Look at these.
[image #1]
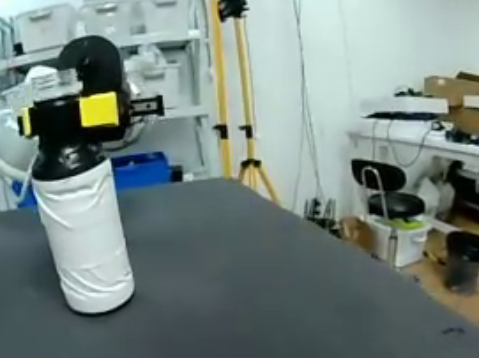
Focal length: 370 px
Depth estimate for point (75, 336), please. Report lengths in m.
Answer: ~0.25 m.
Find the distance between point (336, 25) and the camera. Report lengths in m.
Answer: ~2.62 m.
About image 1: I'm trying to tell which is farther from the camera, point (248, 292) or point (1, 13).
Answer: Point (1, 13).
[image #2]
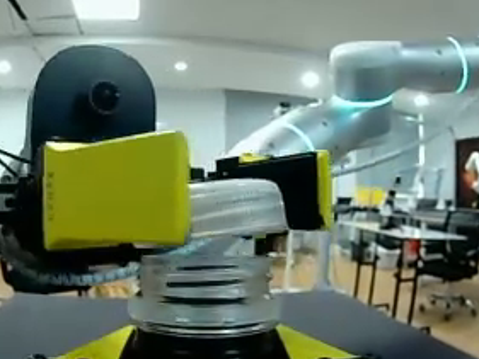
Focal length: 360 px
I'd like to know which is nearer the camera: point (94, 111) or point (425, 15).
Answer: Point (94, 111).
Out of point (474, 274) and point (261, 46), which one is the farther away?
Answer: Point (261, 46).
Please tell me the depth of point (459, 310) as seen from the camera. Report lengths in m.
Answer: ~2.89 m.
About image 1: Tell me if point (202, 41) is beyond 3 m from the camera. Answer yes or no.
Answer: No.
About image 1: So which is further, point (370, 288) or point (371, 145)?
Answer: Point (371, 145).
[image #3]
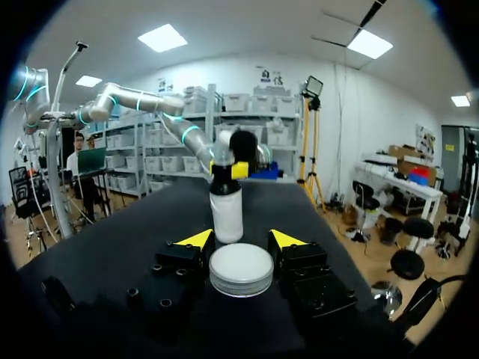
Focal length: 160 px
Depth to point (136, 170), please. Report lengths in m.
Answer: ~2.08 m.
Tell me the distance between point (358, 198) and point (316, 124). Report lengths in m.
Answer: ~1.09 m.
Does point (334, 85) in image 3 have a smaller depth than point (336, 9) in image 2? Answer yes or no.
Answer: Yes.
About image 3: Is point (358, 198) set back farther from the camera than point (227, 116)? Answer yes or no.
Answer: No.
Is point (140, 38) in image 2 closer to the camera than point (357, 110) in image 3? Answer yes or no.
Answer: No.
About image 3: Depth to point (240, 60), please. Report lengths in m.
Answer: ~2.12 m.
